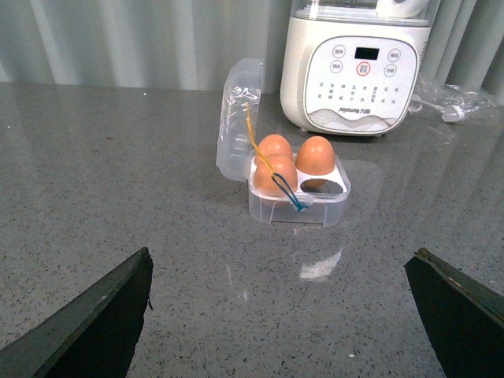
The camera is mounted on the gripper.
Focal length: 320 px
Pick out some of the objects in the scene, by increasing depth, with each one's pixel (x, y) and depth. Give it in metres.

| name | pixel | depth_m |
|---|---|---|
| brown egg | [281, 164] | 0.289 |
| yellow and blue string | [287, 189] | 0.291 |
| clear plastic egg container | [325, 204] | 0.295 |
| brown egg | [316, 156] | 0.326 |
| brown egg | [275, 143] | 0.330 |
| white kitchen appliance | [351, 67] | 0.423 |
| white power plug | [450, 113] | 0.594 |
| clear plastic bag | [431, 100] | 0.622 |

